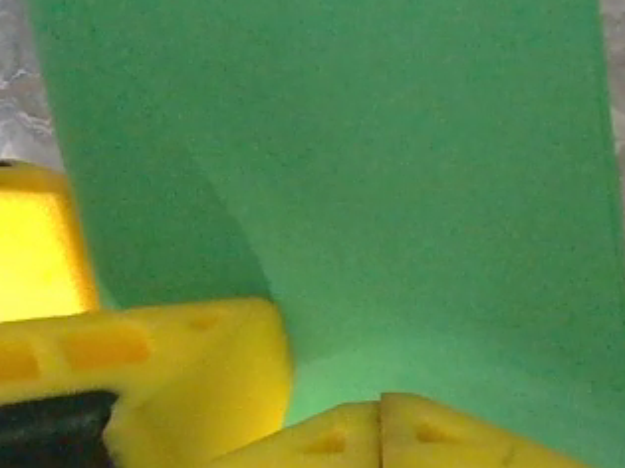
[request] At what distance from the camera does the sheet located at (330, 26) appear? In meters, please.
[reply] 0.097 meters
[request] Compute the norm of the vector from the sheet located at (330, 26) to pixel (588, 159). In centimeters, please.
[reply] 3.6 centimeters
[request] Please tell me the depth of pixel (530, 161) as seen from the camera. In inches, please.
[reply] 3.6 inches
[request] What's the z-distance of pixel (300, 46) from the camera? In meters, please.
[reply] 0.099 meters
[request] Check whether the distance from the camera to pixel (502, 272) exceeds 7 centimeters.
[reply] yes
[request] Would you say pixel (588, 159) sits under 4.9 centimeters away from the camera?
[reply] no
